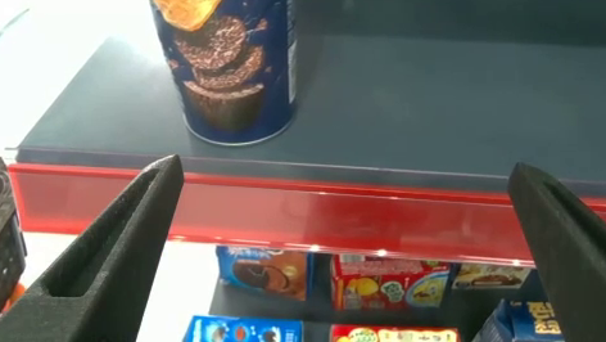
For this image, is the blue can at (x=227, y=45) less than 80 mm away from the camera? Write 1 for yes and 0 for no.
0

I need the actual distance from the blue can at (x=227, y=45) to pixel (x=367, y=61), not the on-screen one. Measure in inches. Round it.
I'd say 5 in.

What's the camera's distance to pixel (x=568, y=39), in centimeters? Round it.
Around 30 cm.

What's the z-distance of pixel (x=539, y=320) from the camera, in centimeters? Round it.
It's 40 cm away.

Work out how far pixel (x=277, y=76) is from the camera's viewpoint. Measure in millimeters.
209 mm, roughly.

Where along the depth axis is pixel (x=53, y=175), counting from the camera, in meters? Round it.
It's about 0.22 m away.

